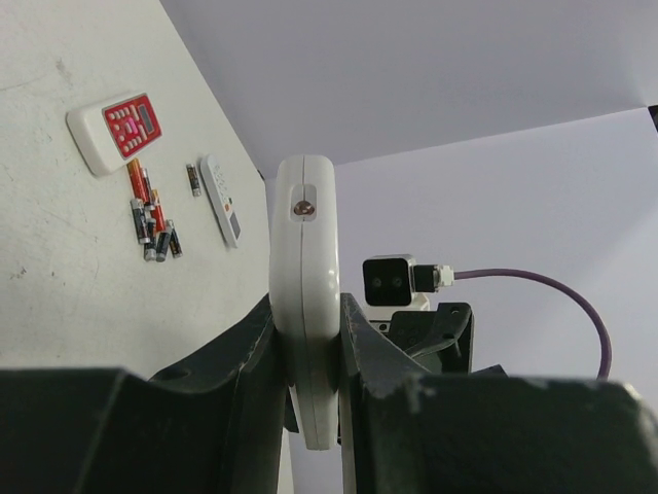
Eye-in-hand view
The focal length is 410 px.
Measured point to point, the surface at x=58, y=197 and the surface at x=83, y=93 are 10.8 cm apart.
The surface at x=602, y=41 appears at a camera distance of 71.5 cm.
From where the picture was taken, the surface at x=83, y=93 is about 33.7 cm away.
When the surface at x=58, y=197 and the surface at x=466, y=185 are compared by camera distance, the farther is the surface at x=466, y=185.
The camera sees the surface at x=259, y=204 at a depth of 87.6 cm.
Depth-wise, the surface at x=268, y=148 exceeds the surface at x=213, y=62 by 23.0 cm.
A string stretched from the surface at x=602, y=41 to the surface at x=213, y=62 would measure 68.7 cm.
